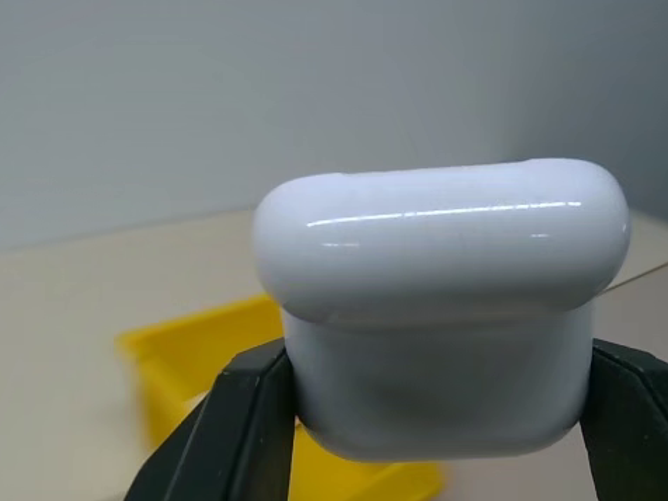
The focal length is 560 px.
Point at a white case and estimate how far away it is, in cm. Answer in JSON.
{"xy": [439, 309], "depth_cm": 7.4}
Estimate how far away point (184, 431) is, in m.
0.069
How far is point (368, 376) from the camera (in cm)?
8.3
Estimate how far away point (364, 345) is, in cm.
8.1
